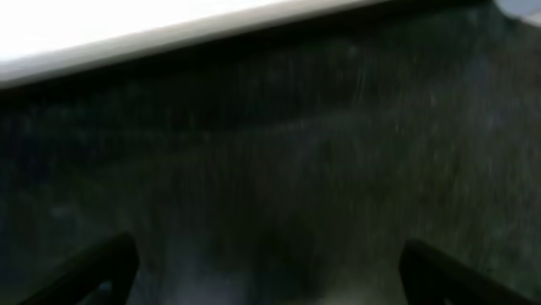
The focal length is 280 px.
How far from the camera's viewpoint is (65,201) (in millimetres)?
212

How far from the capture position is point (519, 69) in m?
0.253

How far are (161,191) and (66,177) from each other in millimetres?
79

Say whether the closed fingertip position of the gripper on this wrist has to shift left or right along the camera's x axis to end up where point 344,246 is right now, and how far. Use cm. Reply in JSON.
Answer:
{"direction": "right", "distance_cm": 5.4}

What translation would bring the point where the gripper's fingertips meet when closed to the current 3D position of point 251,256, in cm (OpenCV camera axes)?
(-1.3, 4.1, 9.7)

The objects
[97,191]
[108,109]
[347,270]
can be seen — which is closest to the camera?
[347,270]

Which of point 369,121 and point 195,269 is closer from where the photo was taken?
point 195,269

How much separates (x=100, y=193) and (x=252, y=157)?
0.400 feet

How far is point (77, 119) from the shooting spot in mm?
236

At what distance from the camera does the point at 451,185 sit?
21.3 cm

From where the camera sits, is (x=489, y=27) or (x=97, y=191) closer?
(x=97, y=191)

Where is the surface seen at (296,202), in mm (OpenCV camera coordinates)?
(21, 35, 210)

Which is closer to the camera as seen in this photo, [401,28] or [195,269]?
[195,269]

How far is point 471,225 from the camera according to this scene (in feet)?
0.660

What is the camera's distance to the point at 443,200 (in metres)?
0.208

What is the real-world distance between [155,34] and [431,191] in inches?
8.61

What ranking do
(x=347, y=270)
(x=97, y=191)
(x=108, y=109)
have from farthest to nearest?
(x=108, y=109) > (x=97, y=191) > (x=347, y=270)

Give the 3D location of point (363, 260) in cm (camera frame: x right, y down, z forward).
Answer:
(6.7, 7.4, 19.4)

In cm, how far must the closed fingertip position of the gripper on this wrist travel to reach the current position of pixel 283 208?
11.0

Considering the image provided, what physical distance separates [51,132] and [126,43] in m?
0.137

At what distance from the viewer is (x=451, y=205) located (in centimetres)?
20.7

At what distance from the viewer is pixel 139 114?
0.780ft

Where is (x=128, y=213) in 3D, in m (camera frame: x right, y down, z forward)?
(-0.107, 0.044, 0.209)

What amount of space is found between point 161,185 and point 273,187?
8.8cm

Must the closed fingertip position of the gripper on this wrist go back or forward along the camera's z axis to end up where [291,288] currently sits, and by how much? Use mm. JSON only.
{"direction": "forward", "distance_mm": 89}

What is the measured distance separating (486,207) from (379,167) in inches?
3.22

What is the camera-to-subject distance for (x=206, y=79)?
0.250 m
